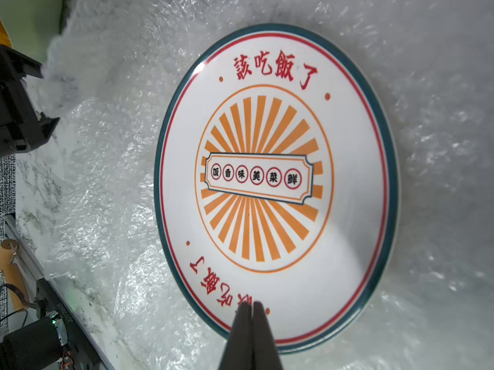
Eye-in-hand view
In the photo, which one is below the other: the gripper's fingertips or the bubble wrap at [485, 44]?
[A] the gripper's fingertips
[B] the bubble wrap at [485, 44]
[A]
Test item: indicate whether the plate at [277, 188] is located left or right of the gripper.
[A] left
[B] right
[B]
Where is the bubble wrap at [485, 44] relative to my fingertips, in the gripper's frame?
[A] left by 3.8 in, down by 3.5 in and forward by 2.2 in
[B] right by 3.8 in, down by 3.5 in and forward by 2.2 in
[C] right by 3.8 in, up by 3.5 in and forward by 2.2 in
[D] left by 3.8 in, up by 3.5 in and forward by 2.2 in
[C]
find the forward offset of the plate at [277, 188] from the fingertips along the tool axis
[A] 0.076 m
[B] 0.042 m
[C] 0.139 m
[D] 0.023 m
[A]
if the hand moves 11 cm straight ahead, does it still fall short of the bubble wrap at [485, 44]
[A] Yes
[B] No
[B]
